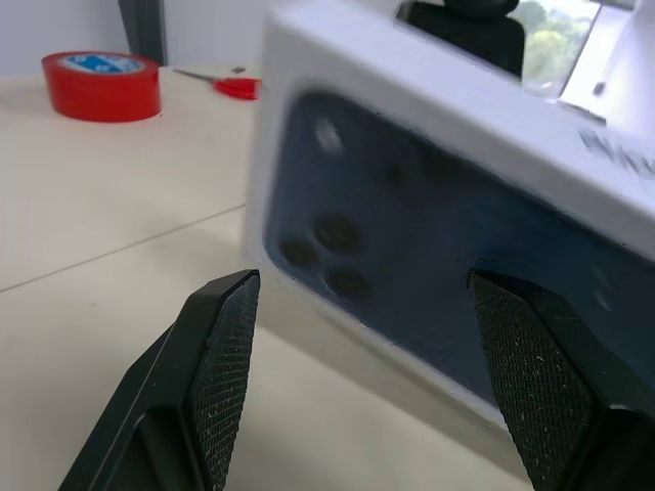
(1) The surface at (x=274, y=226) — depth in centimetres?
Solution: Somewhere near 12.9 centimeters.
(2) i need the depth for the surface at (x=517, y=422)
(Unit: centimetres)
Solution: It's roughly 7.7 centimeters from the lens.
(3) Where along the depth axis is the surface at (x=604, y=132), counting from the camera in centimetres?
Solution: The surface at (x=604, y=132) sits about 9.7 centimeters away.
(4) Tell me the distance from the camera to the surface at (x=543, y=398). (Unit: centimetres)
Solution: It's roughly 6.8 centimeters from the lens.
